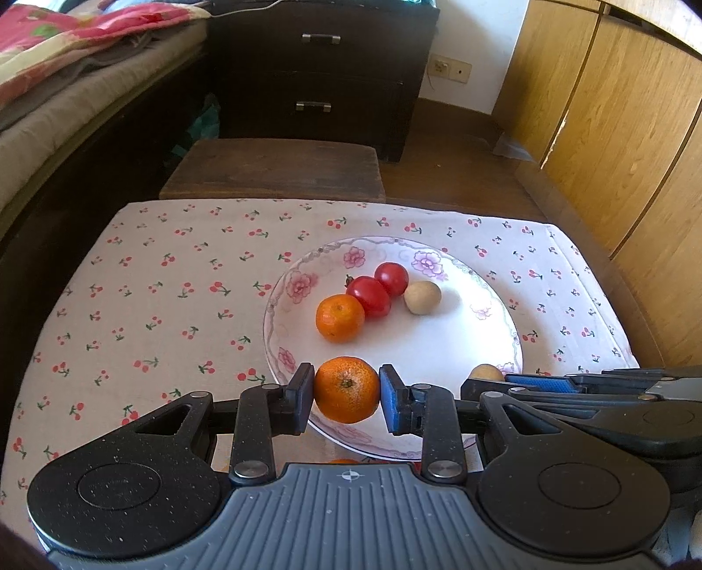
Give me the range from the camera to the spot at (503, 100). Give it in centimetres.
104.1 centimetres.
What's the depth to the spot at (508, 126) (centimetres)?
104.6 centimetres.
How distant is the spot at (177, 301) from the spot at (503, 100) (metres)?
1.357 metres.
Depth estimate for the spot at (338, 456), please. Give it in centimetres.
19.0 centimetres.
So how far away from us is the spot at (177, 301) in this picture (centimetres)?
24.6 centimetres.
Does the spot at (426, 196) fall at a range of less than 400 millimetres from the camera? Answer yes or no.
No.
